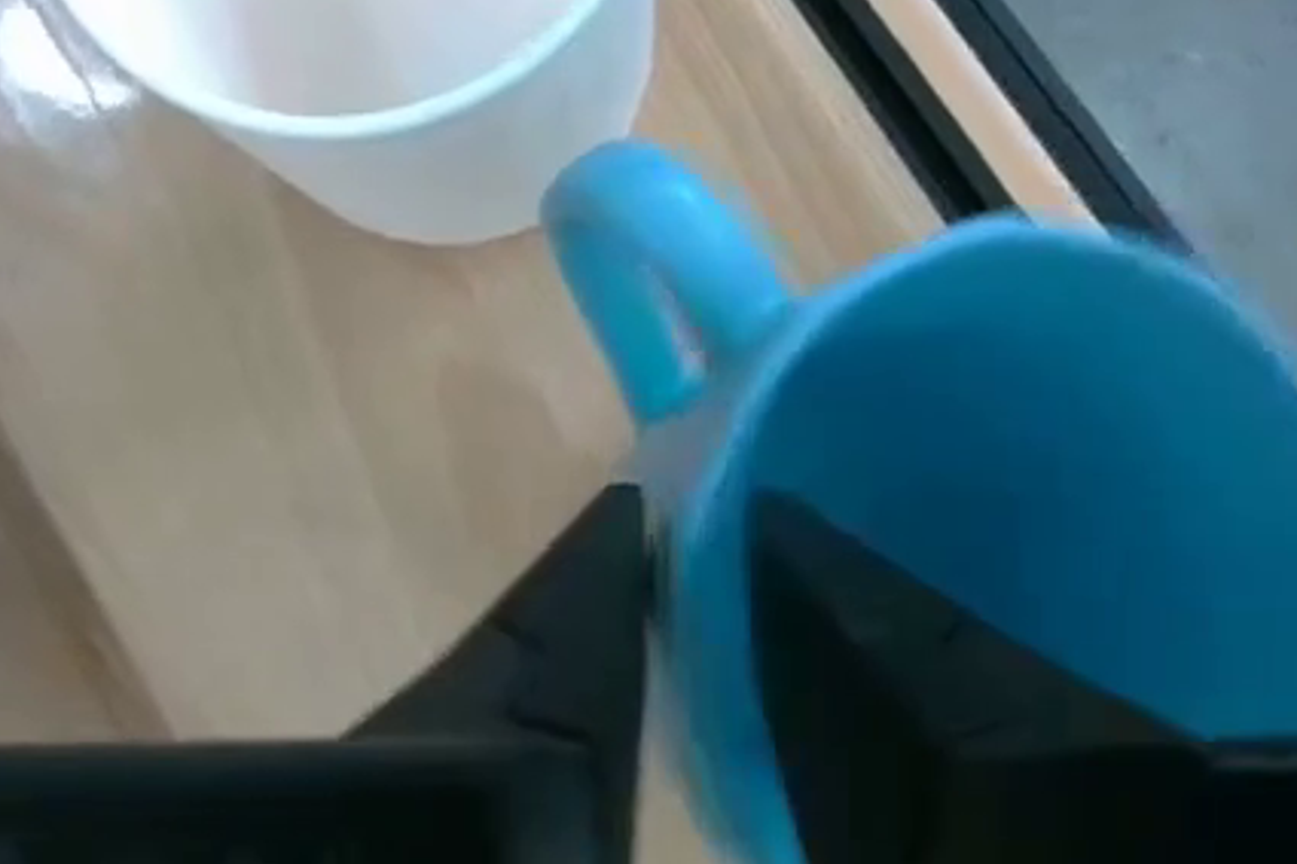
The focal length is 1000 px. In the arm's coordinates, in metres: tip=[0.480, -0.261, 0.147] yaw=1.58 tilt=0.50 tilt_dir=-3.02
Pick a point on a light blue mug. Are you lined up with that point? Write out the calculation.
Light blue mug: at (1029, 517)
Spot straight below the gripper: (719, 528)
Error right in the image ≈ 0.047 m
Error up in the image ≈ 0.001 m
Image right, in the arm's axes = (cos(yaw), sin(yaw)) = (cos(1.58), sin(1.58)) = (-0.009, 1.000)
Image up, in the arm's axes = (-sin(yaw), cos(yaw)) = (-1.000, -0.009)
Move = error right × image right + error up × image up = 0.047 × (-0.009, 1.000) + 0.001 × (-1.000, -0.009) = (-0.001, 0.047) m
Goal = tip + move = (0.480, -0.261) + (-0.001, 0.047) = (0.479, -0.214) m
Distance to move = √((-0.001)² + 0.047²) = 0.047 m
Lined up (within 0.02 m)? 0.047 ≥ 0.02, so no
